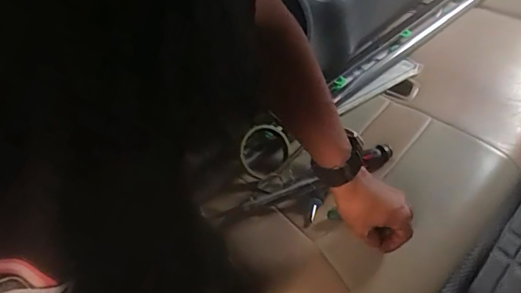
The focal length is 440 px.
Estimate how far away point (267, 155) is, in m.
0.707
